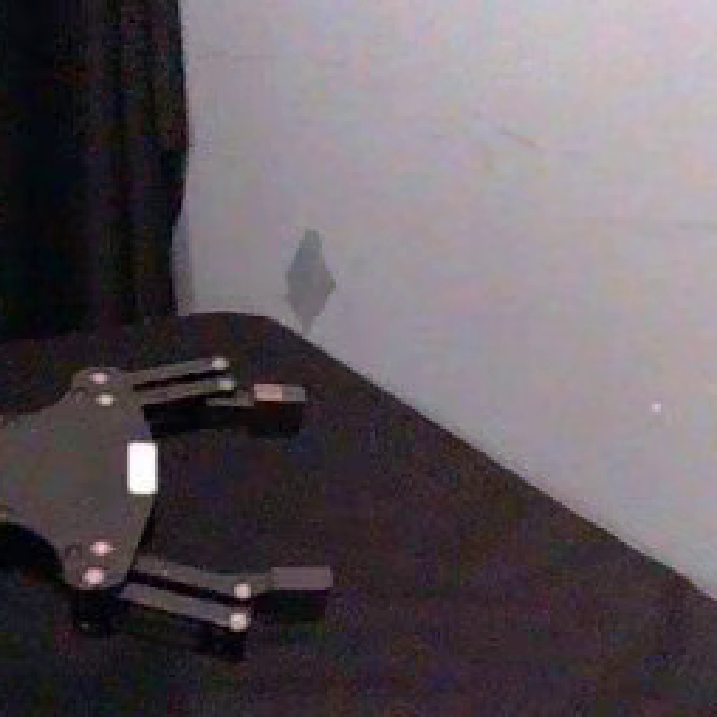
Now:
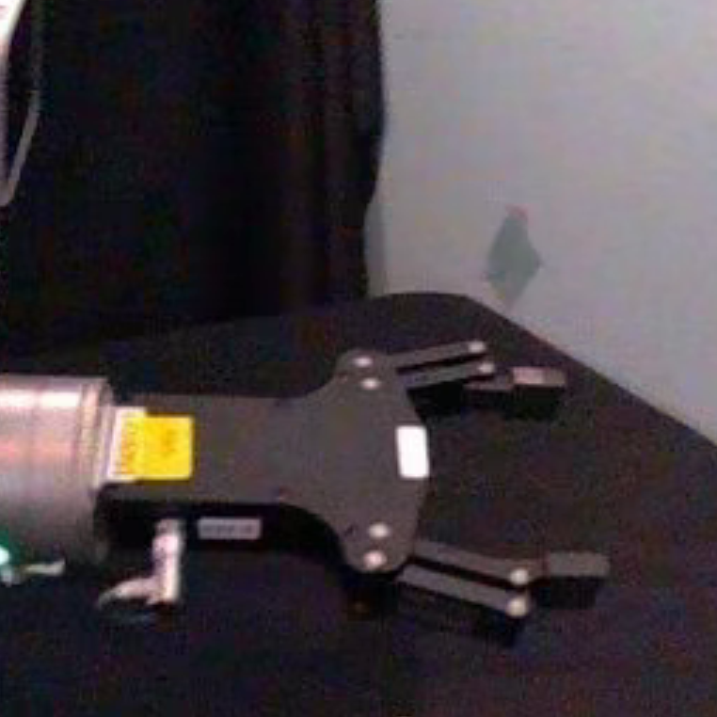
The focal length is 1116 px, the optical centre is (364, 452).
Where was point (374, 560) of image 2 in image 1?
[92, 578]
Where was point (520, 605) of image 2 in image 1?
[241, 620]
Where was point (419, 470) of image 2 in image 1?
[147, 486]
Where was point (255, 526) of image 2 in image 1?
out of view
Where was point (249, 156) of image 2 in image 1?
[49, 171]
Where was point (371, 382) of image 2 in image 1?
[105, 398]
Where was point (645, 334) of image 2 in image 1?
[431, 355]
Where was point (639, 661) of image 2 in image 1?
[401, 677]
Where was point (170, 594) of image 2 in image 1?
out of view
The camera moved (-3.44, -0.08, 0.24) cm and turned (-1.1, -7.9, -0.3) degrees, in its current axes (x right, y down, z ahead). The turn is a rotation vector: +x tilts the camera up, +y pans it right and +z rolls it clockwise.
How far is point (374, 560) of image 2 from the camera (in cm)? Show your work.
Match in image 1: (92, 578)
Lens distortion: small
With the camera's turn undone = (92, 578) rotated by (1.1, 7.9, 0.3) degrees = (250, 553)
Shift in x = 250 - 374 = -124 px
Pixels from centre = 250 - 364 = -114 px
Depth = (focal length × move right - pixels from centre × move ahead) / shift = (1116 × (-3.44) - (-114) × 0.24) / (-124) = (-3839.04 - (-27.36)) / (-124) = -3811.68 / (-124) = 30.7 cm
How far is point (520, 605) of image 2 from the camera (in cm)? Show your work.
Match in image 1: (241, 620)
Lens distortion: small
With the camera's turn undone = (241, 620) rotated by (1.1, 7.9, 0.3) degrees = (395, 597)
Shift in x = 395 - 520 = -125 px
Pixels from centre = 395 - 364 = 31 px
Depth = (focal length × move right - pixels from centre × move ahead) / shift = (1116 × (-3.44) - 31 × 0.24) / (-125) = (-3839.04 - 7.44) / (-125) = -3846.48 / (-125) = 30.8 cm
